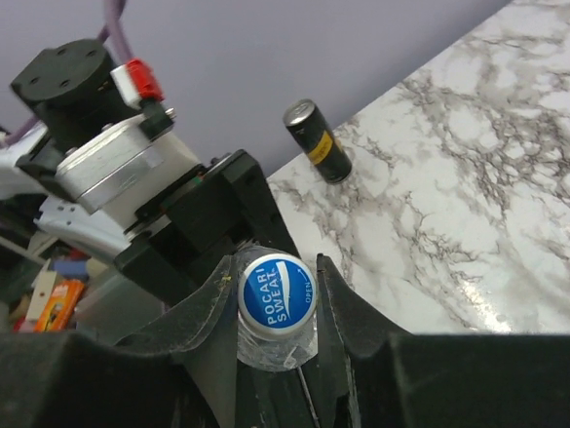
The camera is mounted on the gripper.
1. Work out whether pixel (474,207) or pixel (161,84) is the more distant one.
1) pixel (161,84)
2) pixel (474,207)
1)
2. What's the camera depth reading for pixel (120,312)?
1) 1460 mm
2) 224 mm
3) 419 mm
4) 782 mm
4)
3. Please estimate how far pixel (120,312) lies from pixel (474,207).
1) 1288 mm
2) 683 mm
2)
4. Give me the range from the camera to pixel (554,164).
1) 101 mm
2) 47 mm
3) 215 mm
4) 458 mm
4)
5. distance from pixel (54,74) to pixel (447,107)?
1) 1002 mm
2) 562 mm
2)
